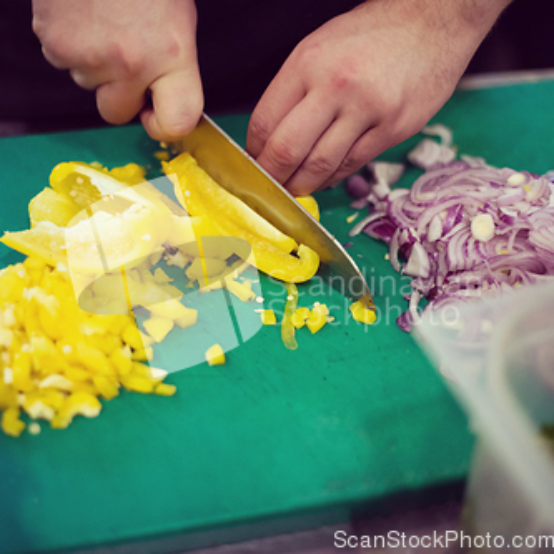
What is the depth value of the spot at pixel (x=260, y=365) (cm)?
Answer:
46 centimeters
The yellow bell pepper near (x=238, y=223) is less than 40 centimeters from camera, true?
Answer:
no
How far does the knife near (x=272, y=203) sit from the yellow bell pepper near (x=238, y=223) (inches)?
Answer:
1 inch
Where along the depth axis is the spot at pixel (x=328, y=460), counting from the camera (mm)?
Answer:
427 millimeters
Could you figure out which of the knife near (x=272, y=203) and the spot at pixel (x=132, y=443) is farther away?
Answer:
the knife near (x=272, y=203)
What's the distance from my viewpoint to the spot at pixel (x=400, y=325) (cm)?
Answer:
48 centimeters
